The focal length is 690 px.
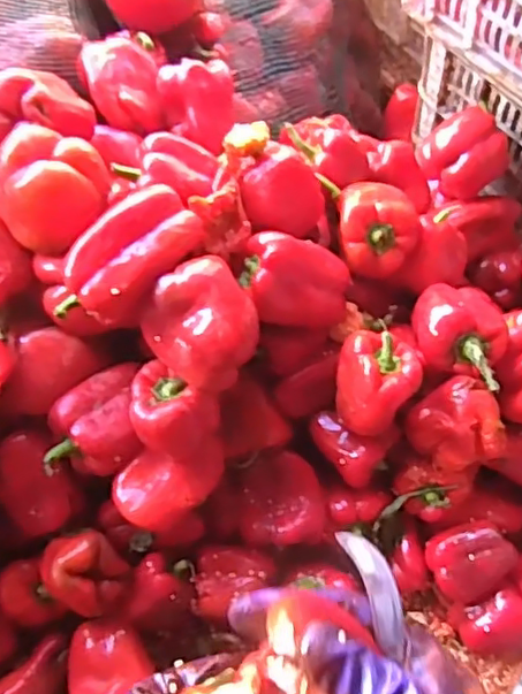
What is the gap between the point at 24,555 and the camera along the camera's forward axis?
730 millimetres

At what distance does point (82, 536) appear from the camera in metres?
0.683

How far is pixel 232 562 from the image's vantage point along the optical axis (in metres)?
0.720

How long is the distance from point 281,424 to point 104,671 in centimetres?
31.0

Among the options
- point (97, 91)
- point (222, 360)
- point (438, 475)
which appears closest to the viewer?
point (222, 360)

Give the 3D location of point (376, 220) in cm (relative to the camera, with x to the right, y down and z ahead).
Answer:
(12.3, -12.9, 72.0)

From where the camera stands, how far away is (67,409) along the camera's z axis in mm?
692

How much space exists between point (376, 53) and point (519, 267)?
49.6 cm

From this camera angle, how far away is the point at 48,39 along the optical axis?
0.859 meters

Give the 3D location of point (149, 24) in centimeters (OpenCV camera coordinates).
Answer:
(-12.4, -37.4, 87.1)

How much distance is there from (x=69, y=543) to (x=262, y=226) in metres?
0.369

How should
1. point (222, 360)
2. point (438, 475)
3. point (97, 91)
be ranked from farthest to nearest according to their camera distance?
point (97, 91)
point (438, 475)
point (222, 360)

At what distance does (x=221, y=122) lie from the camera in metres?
0.805

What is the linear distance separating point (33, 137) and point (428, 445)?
47.1cm

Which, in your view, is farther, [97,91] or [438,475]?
[97,91]

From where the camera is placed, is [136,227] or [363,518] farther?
[363,518]

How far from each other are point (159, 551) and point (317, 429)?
0.209 m

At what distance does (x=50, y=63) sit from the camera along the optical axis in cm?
85.2

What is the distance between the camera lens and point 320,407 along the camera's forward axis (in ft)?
2.401

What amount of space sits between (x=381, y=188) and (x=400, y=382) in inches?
9.01

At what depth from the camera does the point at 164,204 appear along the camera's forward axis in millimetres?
645

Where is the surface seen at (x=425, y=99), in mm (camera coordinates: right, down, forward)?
(227, -330, 939)
